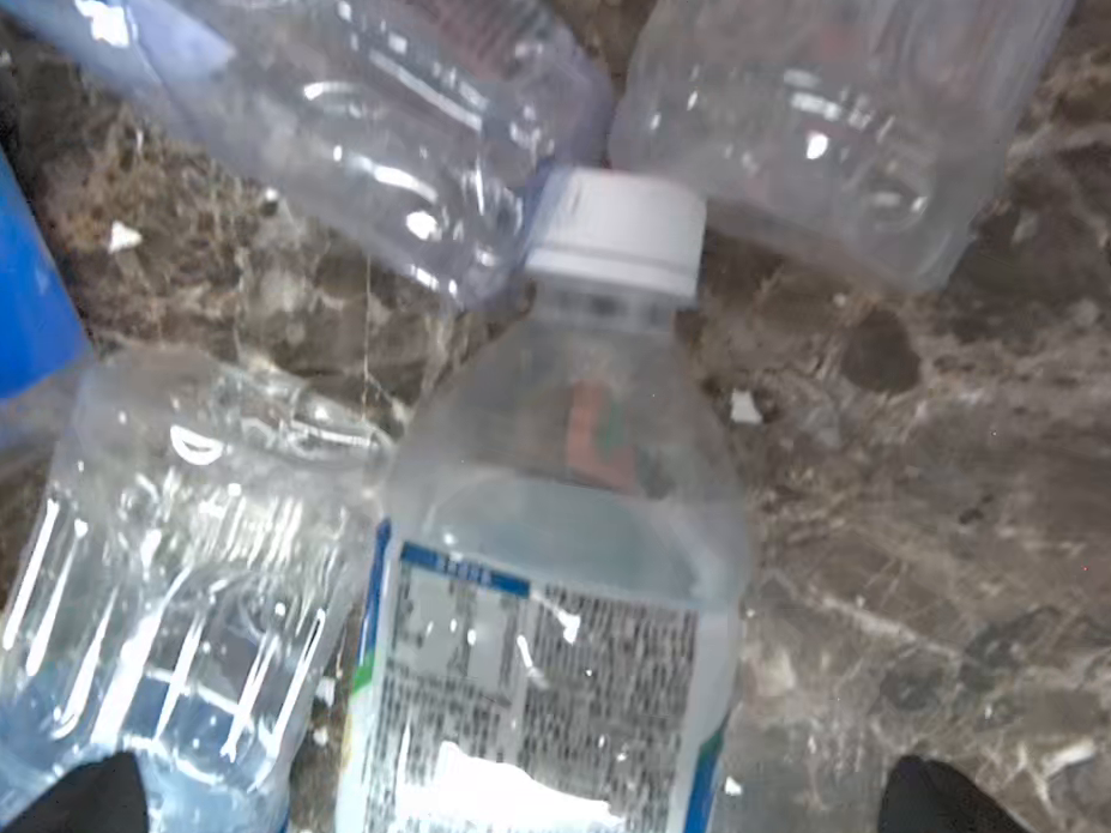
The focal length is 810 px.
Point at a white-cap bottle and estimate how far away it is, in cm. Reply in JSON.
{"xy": [543, 683], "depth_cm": 12.0}
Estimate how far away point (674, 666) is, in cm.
11.7
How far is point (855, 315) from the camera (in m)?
0.172
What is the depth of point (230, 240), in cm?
18.9
